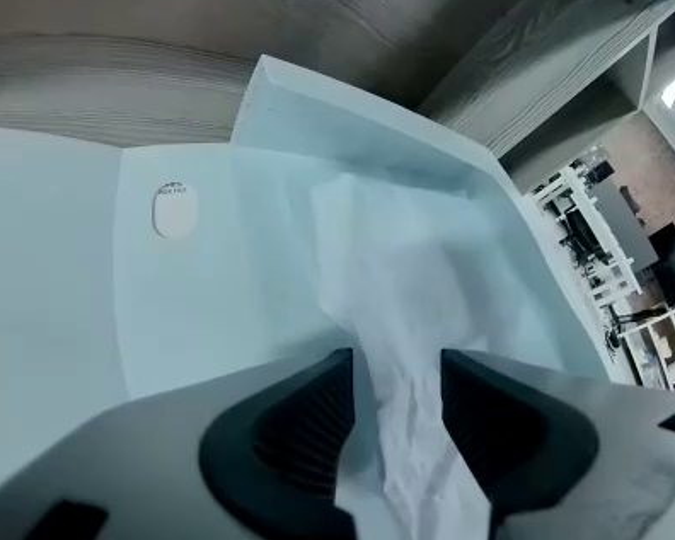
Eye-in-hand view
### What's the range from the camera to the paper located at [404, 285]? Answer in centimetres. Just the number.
15.5

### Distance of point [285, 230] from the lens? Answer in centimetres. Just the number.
13.6

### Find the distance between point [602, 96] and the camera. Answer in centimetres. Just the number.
22.2

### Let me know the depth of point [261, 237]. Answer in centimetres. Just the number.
12.9

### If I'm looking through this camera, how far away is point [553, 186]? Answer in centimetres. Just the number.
188.3

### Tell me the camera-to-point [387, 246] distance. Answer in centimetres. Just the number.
16.2

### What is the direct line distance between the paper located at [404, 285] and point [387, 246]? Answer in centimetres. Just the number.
2.7

